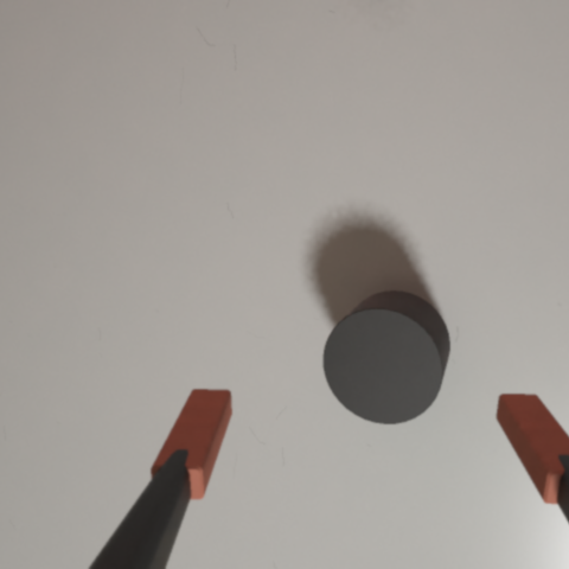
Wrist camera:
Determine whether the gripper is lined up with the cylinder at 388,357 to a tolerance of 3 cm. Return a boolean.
False
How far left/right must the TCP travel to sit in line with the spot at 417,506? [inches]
Right 2 in
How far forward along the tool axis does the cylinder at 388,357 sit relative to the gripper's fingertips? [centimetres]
11 cm
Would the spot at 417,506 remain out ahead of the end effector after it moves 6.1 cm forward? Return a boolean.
True
